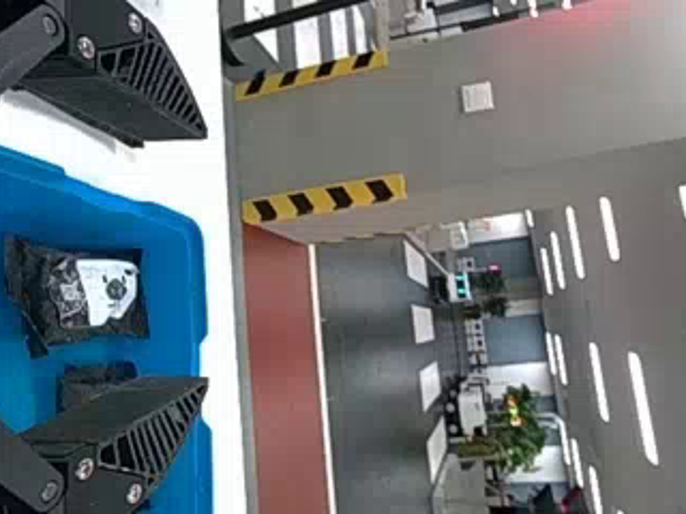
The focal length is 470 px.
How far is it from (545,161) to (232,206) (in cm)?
139.0

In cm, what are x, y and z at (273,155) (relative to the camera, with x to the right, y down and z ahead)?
(-32.7, -48.4, 223.3)

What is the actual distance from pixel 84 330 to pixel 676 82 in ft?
7.014

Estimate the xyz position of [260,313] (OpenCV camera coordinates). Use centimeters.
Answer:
(-45.3, 31.5, 261.8)

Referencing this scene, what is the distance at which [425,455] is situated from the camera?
596.5 cm

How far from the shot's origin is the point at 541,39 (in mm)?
1910

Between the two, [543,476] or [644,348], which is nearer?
[644,348]

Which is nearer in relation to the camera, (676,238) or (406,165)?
(406,165)

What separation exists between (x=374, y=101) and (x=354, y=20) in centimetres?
388.1

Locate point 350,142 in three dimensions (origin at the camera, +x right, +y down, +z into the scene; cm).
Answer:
(3.7, -52.2, 211.6)

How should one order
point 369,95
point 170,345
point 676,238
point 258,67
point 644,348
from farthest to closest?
point 644,348
point 676,238
point 258,67
point 369,95
point 170,345

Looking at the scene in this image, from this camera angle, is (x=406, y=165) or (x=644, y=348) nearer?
(x=406, y=165)

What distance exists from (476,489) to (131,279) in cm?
942.6

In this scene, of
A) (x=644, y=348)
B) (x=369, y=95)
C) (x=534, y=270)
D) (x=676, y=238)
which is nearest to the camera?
(x=369, y=95)

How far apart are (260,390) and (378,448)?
6.342ft

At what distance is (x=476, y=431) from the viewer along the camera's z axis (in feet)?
26.470

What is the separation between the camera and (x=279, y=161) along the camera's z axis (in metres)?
2.216

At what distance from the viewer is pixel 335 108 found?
2.167 m

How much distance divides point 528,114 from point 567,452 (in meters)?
11.028

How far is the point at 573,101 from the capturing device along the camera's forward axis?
1.828m

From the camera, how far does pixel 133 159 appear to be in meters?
0.525

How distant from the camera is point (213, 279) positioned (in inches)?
25.55

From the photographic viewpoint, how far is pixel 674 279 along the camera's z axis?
152.95 inches
